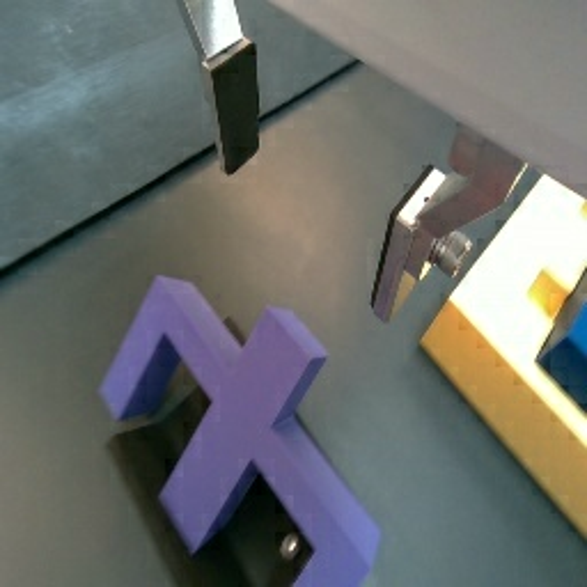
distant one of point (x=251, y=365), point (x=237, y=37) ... point (x=251, y=365)
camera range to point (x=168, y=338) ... 20.6 cm
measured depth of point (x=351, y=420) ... 25.6 cm
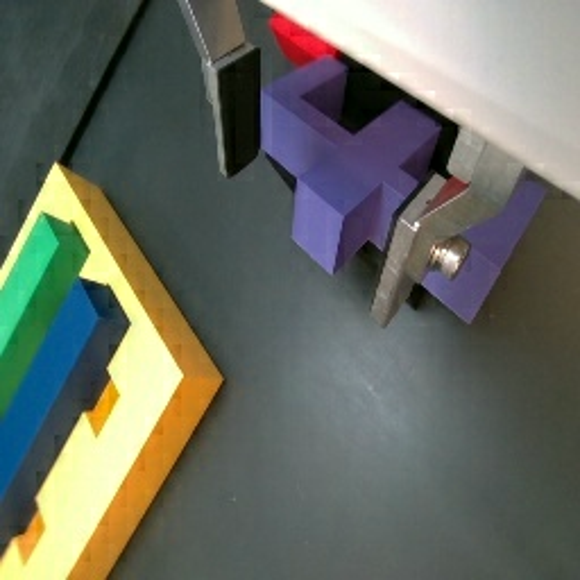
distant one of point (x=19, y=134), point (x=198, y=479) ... point (x=19, y=134)
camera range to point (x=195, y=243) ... 32.3 cm
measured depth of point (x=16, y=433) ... 26.2 cm
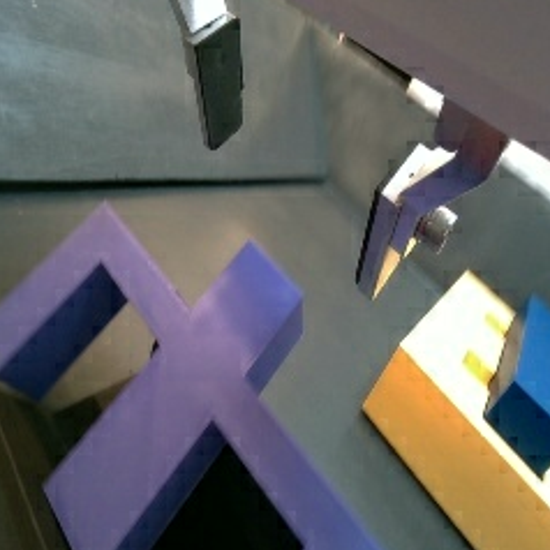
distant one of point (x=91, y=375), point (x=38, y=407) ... point (x=91, y=375)
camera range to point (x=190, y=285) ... 27.4 cm
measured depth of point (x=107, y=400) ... 17.6 cm
